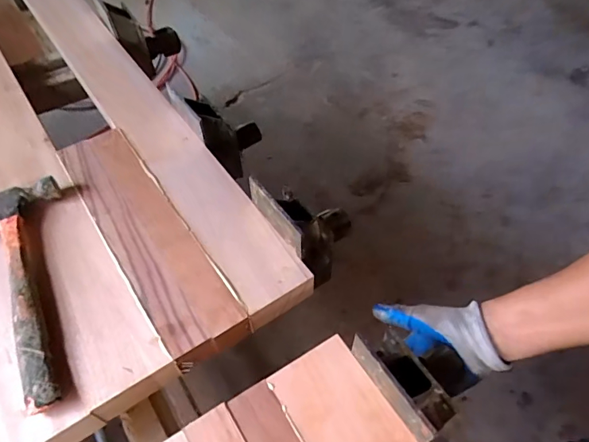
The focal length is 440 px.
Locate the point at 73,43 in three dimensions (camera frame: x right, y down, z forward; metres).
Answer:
(-0.387, -0.310, 0.808)

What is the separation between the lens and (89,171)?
62.0 centimetres

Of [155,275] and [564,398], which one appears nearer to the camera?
[155,275]

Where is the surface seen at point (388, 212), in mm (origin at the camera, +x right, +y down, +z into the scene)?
(340, -28, 1582)

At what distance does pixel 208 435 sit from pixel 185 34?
206.2 cm

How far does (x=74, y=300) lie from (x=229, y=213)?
0.209 m

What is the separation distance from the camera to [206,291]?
1.669 feet

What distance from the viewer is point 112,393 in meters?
0.441

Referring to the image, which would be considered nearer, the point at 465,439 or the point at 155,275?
the point at 155,275

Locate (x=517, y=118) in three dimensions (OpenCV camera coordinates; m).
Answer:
(0.858, -0.391, 1.703)

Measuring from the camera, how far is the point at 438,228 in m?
1.514

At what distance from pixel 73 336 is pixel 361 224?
1154 mm

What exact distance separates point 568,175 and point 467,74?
0.582 metres

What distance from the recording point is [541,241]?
1.450 metres

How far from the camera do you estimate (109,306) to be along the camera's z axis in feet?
1.634

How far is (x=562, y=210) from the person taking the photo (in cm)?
148.3

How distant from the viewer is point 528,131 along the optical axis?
167.3 centimetres

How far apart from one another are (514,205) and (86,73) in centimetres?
138.0

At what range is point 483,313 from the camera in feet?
1.617

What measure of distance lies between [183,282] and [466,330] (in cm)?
33.0

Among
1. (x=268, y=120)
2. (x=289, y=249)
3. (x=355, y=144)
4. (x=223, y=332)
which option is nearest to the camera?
(x=223, y=332)

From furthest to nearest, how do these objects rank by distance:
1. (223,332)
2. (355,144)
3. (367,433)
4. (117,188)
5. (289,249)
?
(355,144), (117,188), (289,249), (223,332), (367,433)
